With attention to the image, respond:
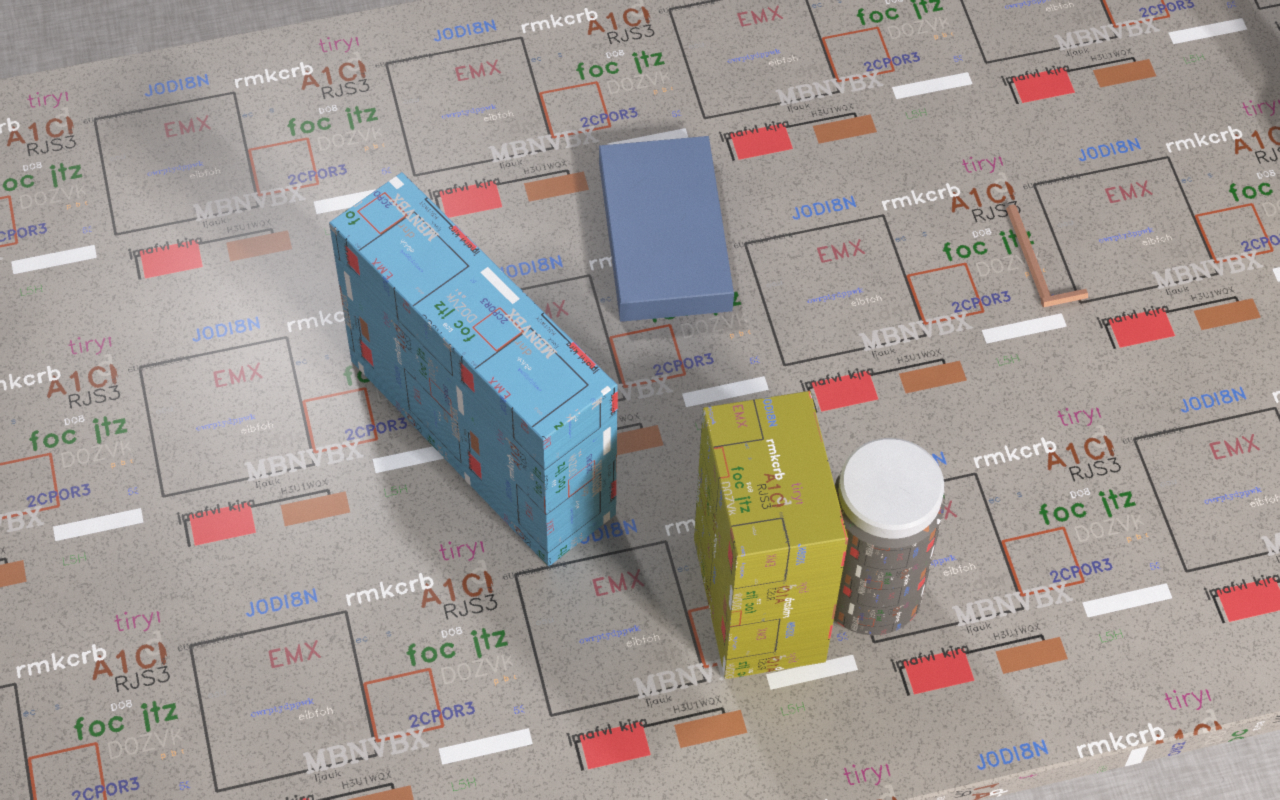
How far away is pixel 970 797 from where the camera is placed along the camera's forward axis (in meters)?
1.599

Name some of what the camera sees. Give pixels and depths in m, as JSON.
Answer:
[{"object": "box", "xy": [477, 368], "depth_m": 1.533}, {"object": "jar", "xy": [887, 533], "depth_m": 1.512}]

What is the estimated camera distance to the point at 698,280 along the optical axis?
1.733 metres

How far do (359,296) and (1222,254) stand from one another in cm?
58.9

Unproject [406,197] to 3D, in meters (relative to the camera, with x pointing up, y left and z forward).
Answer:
(0.123, 0.142, 1.593)

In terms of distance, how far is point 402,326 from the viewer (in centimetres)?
159.2

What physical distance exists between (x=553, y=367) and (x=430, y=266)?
0.335 feet

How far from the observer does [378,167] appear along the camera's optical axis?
180.4 centimetres

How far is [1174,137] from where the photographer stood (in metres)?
1.825

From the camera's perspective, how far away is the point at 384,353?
5.432ft

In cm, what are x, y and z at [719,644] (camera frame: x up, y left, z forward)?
(-15.0, -4.9, 161.5)

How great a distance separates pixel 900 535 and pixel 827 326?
10.40 inches

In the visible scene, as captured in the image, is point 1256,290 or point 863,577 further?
point 1256,290

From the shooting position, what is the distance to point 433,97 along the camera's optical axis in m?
1.834

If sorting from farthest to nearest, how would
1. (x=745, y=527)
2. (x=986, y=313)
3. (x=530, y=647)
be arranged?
(x=986, y=313)
(x=530, y=647)
(x=745, y=527)

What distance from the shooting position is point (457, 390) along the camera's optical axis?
158.2 cm

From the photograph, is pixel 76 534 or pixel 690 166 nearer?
pixel 76 534

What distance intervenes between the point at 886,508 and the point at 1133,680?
22.4cm
